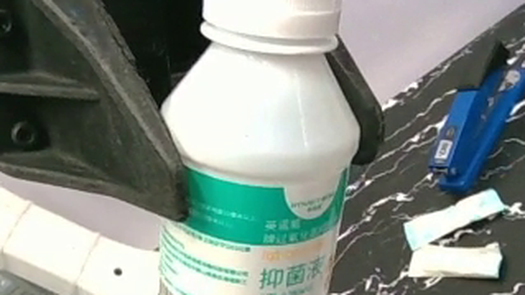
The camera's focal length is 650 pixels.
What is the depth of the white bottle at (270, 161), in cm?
13.9
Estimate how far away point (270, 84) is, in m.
0.130
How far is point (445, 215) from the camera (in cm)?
57.9
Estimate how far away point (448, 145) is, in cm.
59.2
